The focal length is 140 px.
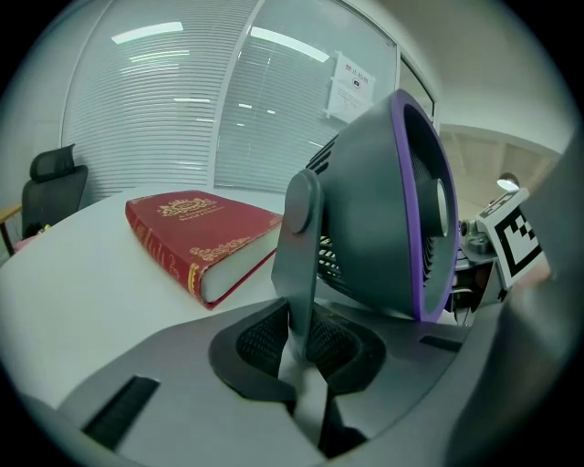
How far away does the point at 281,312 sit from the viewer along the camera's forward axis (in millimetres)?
91

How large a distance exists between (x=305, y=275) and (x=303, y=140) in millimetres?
795

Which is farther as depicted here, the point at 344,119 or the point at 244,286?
the point at 344,119

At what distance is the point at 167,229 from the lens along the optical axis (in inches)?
5.00

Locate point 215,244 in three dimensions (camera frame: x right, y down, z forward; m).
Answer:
(-0.075, 0.011, 0.123)

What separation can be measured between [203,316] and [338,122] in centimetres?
101.4

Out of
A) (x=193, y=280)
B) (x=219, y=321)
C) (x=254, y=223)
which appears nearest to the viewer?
(x=219, y=321)

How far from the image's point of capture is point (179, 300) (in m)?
0.105

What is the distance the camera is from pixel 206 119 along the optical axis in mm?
459

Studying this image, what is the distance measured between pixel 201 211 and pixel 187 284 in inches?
5.50

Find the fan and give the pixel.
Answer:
(383, 209)

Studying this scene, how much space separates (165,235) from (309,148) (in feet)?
2.612

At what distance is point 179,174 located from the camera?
1.700 feet

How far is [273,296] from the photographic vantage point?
142mm

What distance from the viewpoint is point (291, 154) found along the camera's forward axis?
687 mm

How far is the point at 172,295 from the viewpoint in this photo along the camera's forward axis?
0.347 ft

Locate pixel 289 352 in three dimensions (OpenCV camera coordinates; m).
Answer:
(-0.003, 0.101, 0.096)

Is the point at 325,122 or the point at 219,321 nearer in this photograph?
the point at 219,321
